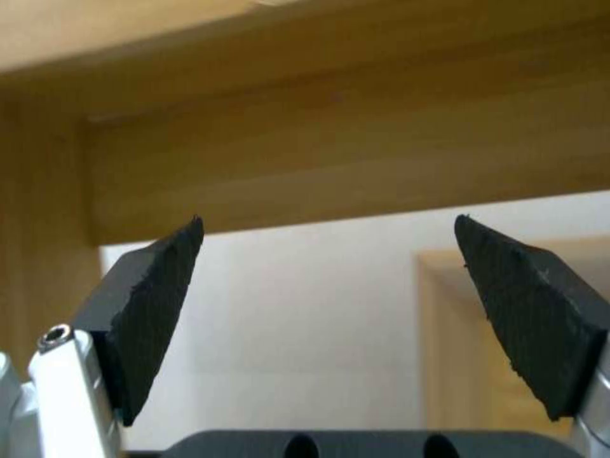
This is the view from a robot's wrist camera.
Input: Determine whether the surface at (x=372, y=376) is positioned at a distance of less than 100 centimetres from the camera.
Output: yep
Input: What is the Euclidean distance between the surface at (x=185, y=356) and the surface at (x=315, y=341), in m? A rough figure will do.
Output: 0.35
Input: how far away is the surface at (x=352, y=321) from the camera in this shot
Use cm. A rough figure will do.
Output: 73
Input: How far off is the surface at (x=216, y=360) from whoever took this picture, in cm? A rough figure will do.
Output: 79
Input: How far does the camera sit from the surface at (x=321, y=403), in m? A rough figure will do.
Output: 0.75
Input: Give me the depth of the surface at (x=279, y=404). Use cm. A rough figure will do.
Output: 77
